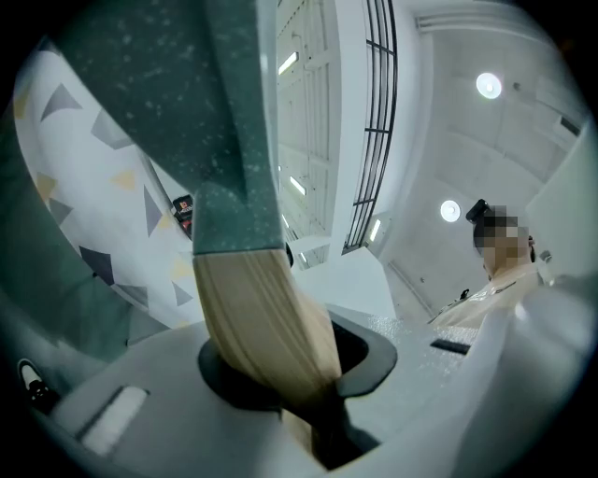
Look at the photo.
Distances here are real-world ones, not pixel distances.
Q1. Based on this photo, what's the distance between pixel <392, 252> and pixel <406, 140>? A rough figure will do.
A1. 12 feet

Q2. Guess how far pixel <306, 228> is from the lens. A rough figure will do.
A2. 15 feet

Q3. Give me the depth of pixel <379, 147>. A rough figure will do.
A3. 7 feet

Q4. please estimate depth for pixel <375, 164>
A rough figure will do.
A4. 8 feet

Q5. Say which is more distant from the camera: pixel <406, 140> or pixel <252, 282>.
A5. pixel <406, 140>

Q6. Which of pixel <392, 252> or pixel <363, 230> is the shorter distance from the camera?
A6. pixel <363, 230>

